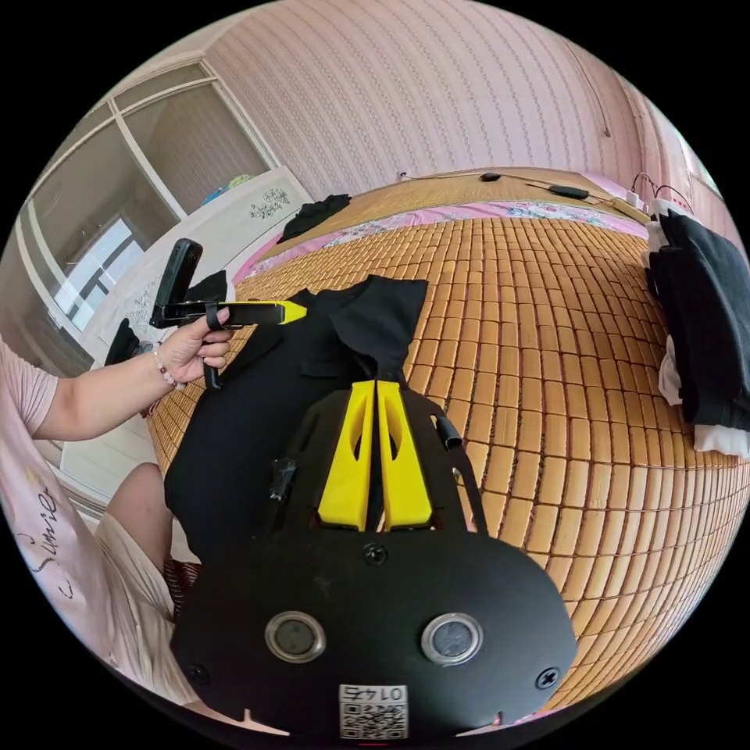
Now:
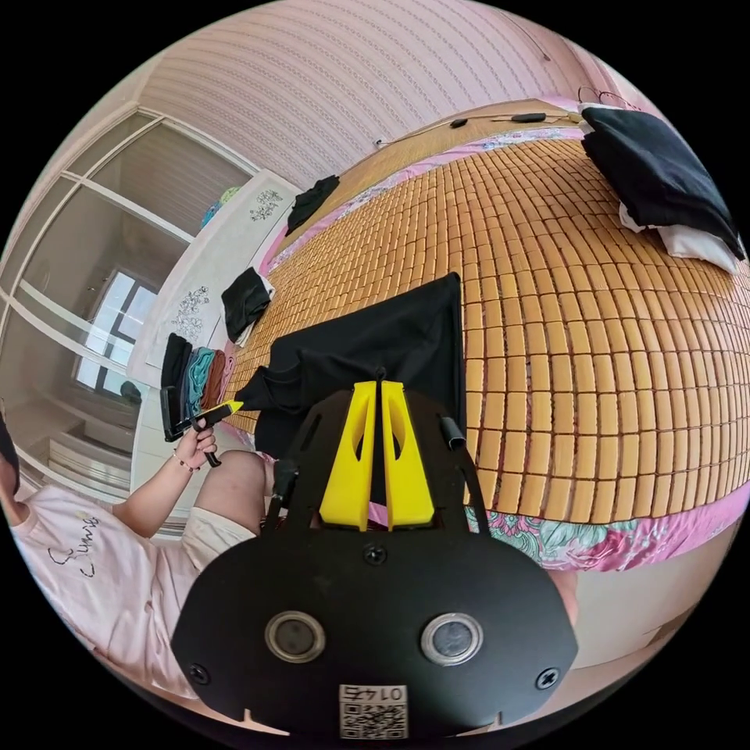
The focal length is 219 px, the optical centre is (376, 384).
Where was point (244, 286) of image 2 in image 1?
[210, 290]
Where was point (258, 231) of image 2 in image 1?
[252, 229]
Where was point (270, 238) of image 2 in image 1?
[261, 241]
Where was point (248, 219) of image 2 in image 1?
[247, 213]
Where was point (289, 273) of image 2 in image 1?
[257, 292]
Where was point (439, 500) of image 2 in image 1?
on the gripper
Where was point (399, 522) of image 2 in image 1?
on the gripper
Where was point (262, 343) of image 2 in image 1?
hidden
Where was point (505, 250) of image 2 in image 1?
[493, 390]
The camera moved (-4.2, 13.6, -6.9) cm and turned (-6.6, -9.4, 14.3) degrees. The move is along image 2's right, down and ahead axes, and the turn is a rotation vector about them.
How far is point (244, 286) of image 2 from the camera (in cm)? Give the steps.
In image 1: (210, 290)
Lens distortion: too large to triangulate
Depth by eye ≈ 74.3 cm
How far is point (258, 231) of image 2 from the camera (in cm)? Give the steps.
In image 1: (252, 229)
Lens distortion: too large to triangulate
Depth by eye ≈ 114.0 cm
